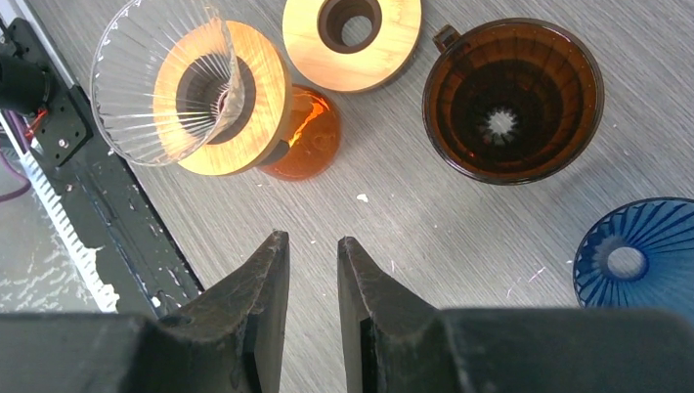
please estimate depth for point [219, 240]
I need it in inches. 16.8
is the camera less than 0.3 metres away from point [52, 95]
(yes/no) no
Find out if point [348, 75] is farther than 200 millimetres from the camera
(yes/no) yes
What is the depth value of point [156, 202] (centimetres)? 45.0
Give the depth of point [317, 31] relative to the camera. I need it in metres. 0.364
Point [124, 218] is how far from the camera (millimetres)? 461
